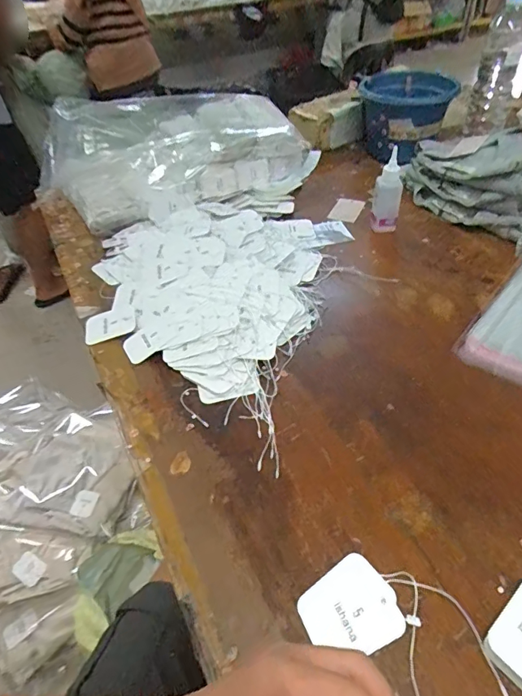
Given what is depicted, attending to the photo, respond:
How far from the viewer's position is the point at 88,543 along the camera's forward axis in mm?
1006

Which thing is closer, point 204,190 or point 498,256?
point 498,256

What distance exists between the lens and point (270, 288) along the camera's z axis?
1.935 ft

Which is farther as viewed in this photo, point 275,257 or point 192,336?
point 275,257

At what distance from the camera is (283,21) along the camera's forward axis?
2399 mm

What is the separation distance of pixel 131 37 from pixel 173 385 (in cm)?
195.6

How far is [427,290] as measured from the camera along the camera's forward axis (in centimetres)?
63.9

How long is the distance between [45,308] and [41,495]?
2.867ft

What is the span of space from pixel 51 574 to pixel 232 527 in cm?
76.2

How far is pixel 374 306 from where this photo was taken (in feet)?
2.018

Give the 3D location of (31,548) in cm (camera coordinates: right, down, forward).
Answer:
(-50.9, 44.6, 99.3)

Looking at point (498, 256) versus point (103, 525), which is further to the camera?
point (103, 525)

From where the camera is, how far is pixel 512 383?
0.494m

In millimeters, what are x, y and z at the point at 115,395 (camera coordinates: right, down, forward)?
(-169, 55, 519)

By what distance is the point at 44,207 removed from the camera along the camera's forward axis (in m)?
0.845

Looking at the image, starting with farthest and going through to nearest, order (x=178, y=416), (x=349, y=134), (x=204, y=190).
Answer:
(x=349, y=134) → (x=204, y=190) → (x=178, y=416)

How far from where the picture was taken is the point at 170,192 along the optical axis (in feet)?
2.555

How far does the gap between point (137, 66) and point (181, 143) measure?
1490 mm

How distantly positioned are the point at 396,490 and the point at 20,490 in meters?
1.028

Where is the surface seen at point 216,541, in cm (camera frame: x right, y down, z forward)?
(-3.9, 17.0, 39.4)

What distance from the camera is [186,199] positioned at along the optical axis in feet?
2.480

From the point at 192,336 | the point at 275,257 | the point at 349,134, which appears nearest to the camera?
the point at 192,336

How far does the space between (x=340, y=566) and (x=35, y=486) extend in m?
0.935
